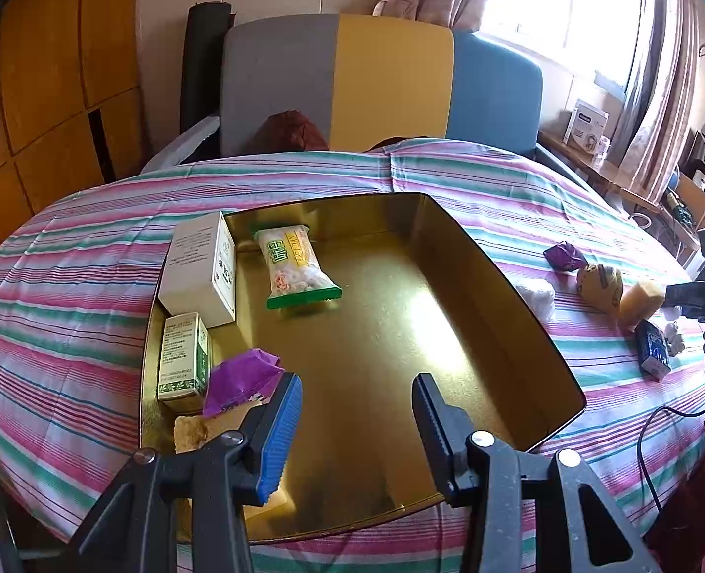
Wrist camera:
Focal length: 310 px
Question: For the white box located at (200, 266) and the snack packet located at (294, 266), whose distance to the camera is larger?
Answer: snack packet

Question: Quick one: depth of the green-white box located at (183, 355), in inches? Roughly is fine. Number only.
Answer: 7

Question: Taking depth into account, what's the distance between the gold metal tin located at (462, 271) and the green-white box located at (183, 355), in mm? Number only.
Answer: 259

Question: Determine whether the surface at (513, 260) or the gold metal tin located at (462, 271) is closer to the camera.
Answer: gold metal tin located at (462, 271)

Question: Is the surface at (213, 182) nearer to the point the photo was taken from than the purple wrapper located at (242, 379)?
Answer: No.

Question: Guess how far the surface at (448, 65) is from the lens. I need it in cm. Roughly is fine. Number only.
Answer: 77

